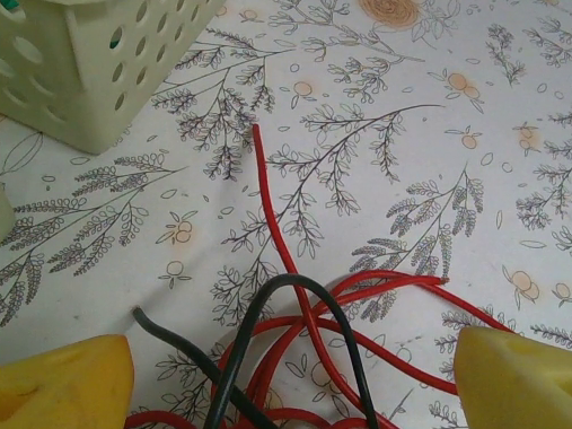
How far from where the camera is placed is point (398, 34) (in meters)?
0.249

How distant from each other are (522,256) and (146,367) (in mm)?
164

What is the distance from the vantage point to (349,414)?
5.96 inches

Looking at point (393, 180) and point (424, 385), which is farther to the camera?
point (393, 180)

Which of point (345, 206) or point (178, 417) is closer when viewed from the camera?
point (178, 417)

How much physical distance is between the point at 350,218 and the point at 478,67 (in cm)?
14.0

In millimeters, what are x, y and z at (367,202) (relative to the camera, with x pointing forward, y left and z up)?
(192, -35, 5)

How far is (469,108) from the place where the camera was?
23.4 cm

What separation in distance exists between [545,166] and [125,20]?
0.694ft

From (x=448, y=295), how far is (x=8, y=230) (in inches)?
6.45

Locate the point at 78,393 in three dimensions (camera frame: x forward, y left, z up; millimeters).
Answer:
(73, 34, -29)

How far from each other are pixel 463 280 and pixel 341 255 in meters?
0.054

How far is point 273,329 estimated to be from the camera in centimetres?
15.8

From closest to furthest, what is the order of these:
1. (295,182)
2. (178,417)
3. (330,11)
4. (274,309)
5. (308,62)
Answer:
(178,417) < (274,309) < (295,182) < (308,62) < (330,11)

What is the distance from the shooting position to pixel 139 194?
169 mm

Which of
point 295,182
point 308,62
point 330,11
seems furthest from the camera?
point 330,11

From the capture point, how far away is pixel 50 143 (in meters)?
0.170

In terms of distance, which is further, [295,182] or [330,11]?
[330,11]

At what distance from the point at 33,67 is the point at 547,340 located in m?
0.213

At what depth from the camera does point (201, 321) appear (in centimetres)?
15.4

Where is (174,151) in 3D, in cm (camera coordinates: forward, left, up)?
(18.1, 4.6, 2.6)

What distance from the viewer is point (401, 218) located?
0.630 feet

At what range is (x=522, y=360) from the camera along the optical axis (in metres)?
0.076
